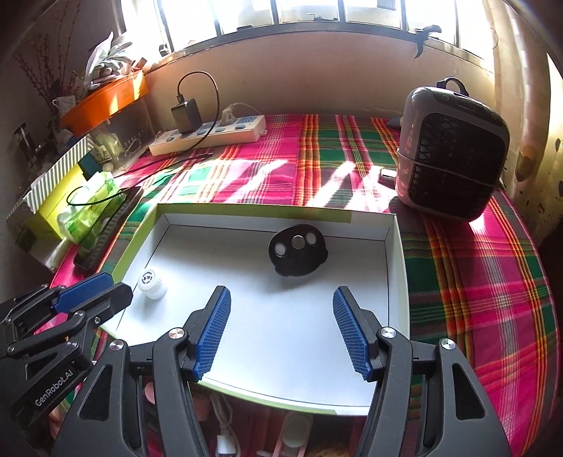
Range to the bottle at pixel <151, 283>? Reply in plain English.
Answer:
Depth: 16.4 centimetres.
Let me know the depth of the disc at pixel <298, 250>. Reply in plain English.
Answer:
Close to 16.9 centimetres.
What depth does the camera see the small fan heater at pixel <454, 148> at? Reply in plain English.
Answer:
Roughly 13.0 centimetres.
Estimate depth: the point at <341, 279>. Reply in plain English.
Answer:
Looks like 16.7 centimetres.
